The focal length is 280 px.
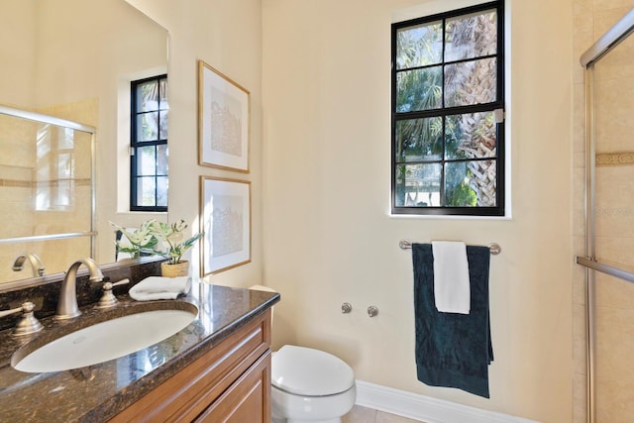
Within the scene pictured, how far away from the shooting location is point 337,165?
179cm

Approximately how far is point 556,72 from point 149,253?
212 cm

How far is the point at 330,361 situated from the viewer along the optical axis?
1.53m

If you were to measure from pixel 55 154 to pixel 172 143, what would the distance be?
457mm

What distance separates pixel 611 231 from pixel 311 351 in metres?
1.62

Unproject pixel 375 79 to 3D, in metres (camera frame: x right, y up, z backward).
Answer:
(0.36, 0.81, -1.72)

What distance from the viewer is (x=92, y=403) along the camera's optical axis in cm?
47

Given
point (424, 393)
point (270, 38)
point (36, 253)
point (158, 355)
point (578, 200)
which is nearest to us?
point (158, 355)

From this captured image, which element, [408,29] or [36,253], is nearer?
[36,253]

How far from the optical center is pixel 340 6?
5.83ft

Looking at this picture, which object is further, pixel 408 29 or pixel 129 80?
pixel 408 29

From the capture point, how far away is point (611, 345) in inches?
52.2

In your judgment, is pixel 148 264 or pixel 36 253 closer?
pixel 36 253

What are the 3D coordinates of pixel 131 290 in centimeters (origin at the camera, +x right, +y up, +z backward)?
(-66, -28, -99)

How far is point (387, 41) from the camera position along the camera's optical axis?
5.59 feet

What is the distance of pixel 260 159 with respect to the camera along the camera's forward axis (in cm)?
197

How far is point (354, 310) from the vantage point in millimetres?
1771

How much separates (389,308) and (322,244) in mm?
569

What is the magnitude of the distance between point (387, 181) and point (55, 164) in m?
1.50

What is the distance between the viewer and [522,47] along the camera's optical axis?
4.76 ft

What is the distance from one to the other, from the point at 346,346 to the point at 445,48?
1.94 meters

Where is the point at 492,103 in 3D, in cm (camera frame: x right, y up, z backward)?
(98, 60, -157)

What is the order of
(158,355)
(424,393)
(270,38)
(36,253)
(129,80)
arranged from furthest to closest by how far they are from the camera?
(270,38) → (424,393) → (129,80) → (36,253) → (158,355)
